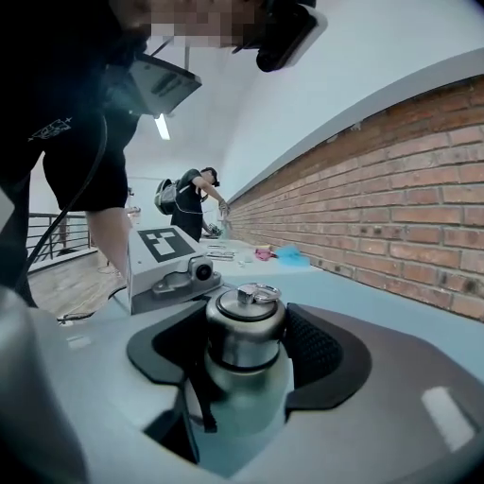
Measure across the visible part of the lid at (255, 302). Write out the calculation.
Physical span ≈ 4.0 cm
Edges: (216, 302), (277, 302)
Span in pixels = 277 - 216 = 61 px
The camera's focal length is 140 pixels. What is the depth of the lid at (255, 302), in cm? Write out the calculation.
Distance from the camera = focal length * physical span / span in pixels = 140 * 4.0 / 61 = 9.2 cm
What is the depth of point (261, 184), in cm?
140.8
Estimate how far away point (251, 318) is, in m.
0.077
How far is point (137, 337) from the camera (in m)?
0.045
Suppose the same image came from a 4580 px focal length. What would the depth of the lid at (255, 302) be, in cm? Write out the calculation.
Distance from the camera = focal length * physical span / span in pixels = 4580 * 4.0 / 61 = 300.3 cm
